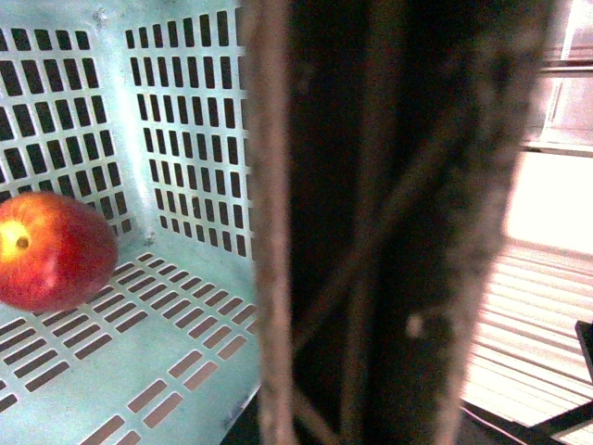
Q1. How far is the basket wall @ column 185, row 111 from me, looking through this camera?
A1. 0.254 meters.

Q2. depth from camera for the surface at column 221, row 92
A2. 0.233 meters.

Q3. For this photo, is the surface at column 48, row 412 or the surface at column 145, row 217 closer to the camera?
A3. The surface at column 48, row 412.

Q4. which is nearer, the apple @ column 52, row 249 or the surface at column 132, row 196
A4. The apple @ column 52, row 249.

Q5. For this image, determine the depth of the surface at column 115, row 149.
A5. 0.283 meters.

Q6. I need the actual distance from the basket wall @ column 185, row 111 to the apple @ column 52, row 249, not the on-screen one.
A6. 0.121 meters.

Q7. Find the distance between the surface at column 181, row 263 and the camera.
A7. 0.306 meters.

Q8. Between the surface at column 115, row 149 and the surface at column 48, row 412, what's the distance?
A8. 0.181 meters.

